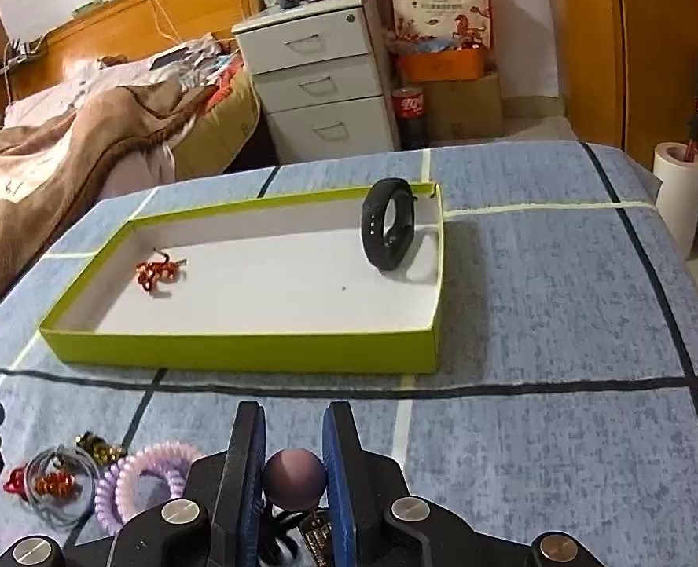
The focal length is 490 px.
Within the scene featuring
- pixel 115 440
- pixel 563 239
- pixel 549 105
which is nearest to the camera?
pixel 115 440

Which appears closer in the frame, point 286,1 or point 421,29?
point 286,1

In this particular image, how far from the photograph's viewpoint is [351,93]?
54.09 inches

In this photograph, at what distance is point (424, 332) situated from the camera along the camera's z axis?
0.231 meters

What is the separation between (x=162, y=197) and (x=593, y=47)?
3.573ft

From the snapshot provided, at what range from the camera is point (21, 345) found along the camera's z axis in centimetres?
34.4

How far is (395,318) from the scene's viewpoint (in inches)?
11.28

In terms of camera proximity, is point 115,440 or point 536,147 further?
point 536,147

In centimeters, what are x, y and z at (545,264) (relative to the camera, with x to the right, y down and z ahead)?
(12.8, -1.3, 29.7)

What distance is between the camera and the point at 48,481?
0.728 feet

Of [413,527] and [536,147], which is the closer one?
[413,527]

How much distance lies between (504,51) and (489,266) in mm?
1627

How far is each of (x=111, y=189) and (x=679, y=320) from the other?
89.3 cm

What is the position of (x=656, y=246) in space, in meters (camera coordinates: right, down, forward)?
(0.213, -0.026, 0.284)

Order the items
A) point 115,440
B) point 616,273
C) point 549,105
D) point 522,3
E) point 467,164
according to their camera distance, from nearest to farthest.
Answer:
point 115,440
point 616,273
point 467,164
point 522,3
point 549,105

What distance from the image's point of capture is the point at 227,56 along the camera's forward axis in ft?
5.055

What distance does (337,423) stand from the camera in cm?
10.7

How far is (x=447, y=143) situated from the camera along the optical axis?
5.437 ft

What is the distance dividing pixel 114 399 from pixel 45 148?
1.375m

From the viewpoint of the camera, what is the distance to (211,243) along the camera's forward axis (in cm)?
40.4

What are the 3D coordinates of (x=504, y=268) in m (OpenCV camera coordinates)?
(0.101, -0.010, 0.303)

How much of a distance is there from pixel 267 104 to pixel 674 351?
1.409 meters

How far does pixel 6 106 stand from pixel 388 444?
2.622 meters
